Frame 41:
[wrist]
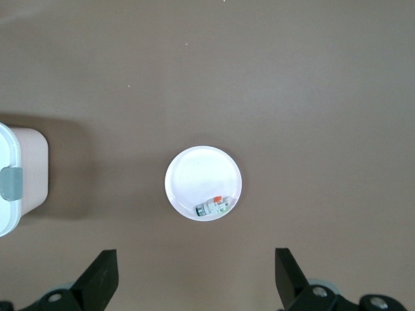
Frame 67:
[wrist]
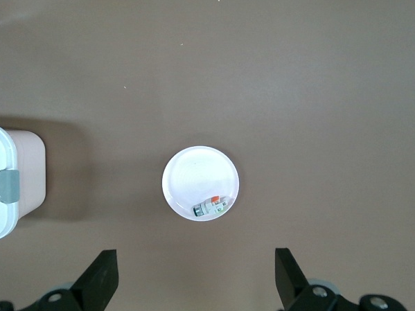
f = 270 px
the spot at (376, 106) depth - 0.62 m
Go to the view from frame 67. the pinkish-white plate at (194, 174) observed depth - 0.66 m
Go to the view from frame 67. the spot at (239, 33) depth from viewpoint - 0.61 m
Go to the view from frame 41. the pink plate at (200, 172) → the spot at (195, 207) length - 0.09 m
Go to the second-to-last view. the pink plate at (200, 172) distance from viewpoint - 0.66 m
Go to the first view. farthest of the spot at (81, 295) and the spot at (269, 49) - The spot at (269, 49)
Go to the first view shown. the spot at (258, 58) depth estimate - 0.62 m
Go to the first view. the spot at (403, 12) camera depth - 0.59 m
